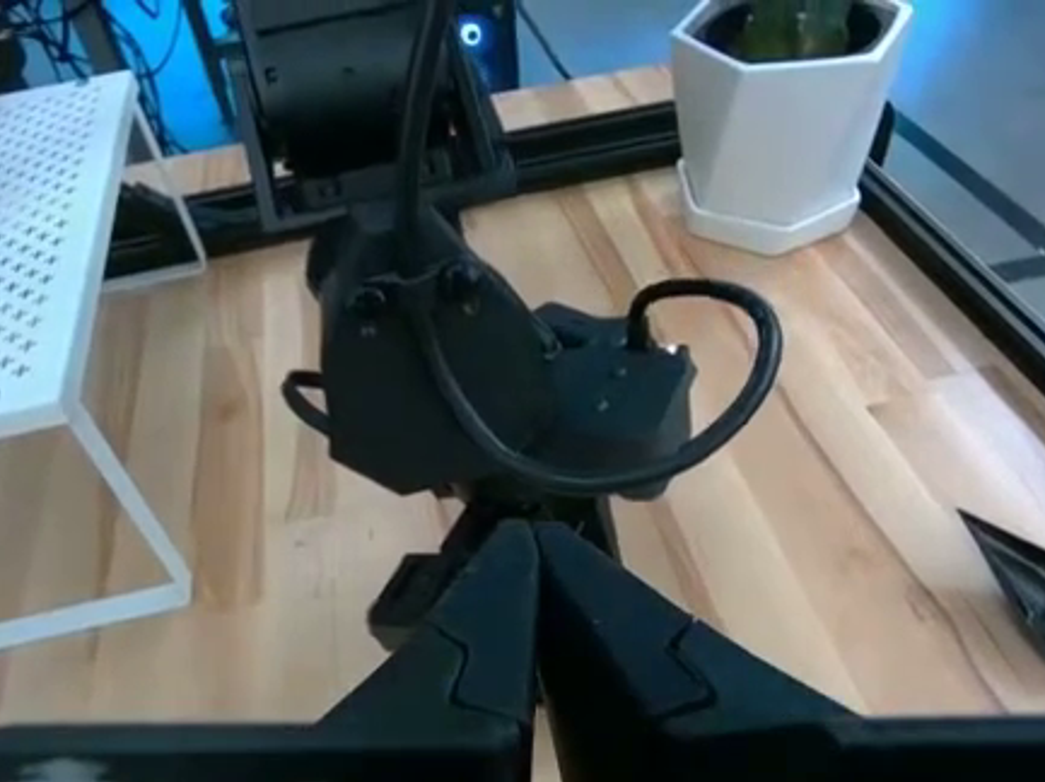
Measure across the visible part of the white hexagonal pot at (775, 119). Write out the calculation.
True span ≈ 12.3 cm
Edge pixels: (679, 127), (874, 127)
Apparent span = 874 - 679 = 195 px
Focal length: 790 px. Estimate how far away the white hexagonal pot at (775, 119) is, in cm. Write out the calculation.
Depth = focal length * true span / apparent span = 790 * 12.3 / 195 = 49.8 cm
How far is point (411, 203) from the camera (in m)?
0.202
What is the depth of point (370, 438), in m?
0.213
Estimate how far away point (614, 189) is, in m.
0.630
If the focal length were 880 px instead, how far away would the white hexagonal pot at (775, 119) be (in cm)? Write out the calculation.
Depth = focal length * true span / apparent span = 880 * 12.3 / 195 = 55.5 cm
